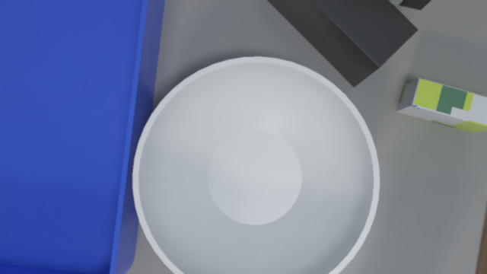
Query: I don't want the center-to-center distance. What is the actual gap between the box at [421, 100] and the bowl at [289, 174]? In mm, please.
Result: approximately 44mm
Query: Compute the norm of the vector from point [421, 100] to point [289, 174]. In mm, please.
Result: approximately 111mm
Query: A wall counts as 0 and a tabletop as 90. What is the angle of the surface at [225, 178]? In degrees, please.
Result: approximately 90°
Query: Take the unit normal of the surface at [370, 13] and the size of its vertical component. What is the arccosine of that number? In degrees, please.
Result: approximately 0°
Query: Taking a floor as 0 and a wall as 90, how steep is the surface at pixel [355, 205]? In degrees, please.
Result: approximately 69°
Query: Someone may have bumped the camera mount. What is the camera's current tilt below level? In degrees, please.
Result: approximately 86°
